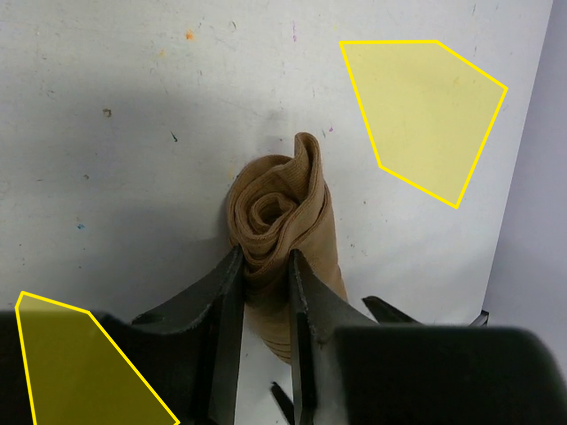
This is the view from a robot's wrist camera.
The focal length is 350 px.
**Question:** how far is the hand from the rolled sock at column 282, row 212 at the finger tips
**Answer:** approximately 0.8 inches

